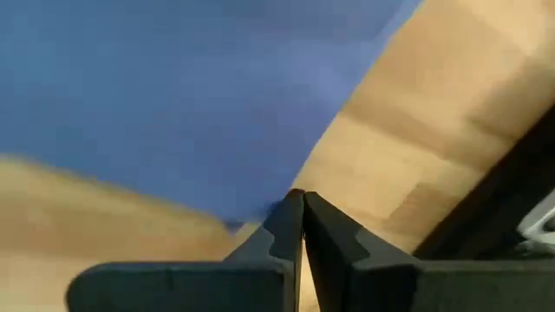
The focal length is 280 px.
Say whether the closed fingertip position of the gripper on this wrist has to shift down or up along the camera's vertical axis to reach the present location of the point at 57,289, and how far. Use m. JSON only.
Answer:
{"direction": "down", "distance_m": 0.036}

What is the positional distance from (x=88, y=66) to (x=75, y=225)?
0.060 metres

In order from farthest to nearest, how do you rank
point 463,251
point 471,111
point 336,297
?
point 463,251 → point 471,111 → point 336,297

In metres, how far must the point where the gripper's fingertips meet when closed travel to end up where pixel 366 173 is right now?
0.029

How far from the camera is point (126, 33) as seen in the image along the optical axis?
0.237ft

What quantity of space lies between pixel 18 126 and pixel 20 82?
0.043 feet

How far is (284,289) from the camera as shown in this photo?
0.110ft

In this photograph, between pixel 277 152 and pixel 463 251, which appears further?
pixel 463 251

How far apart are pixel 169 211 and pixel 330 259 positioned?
0.065 metres

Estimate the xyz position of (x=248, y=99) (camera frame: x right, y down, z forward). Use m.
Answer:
(-0.009, -0.018, 0.088)

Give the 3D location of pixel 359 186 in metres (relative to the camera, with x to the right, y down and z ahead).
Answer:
(0.034, 0.012, 0.119)

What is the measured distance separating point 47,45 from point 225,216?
7.6cm

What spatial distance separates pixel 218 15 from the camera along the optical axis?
0.243ft

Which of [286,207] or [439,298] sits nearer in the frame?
[439,298]

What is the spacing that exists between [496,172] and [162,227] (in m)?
0.145

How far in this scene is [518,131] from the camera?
0.119 m

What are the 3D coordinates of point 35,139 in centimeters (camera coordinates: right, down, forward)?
(-7.1, -0.5, 8.1)

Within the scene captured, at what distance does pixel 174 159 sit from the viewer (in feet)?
0.307

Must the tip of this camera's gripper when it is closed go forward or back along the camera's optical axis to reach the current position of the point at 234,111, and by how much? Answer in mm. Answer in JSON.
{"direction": "back", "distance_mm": 20}

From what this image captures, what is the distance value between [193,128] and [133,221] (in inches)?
1.80

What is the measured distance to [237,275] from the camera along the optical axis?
3.3 centimetres

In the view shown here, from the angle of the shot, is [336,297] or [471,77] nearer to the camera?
[336,297]

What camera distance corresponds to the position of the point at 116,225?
0.104 metres

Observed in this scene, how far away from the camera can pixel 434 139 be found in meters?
0.112

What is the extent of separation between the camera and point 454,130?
0.367 ft

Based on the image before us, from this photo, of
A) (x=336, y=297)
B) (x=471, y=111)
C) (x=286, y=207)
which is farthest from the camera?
(x=471, y=111)

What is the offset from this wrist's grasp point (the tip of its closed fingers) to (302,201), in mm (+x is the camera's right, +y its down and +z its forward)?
(-2, -4, -15)
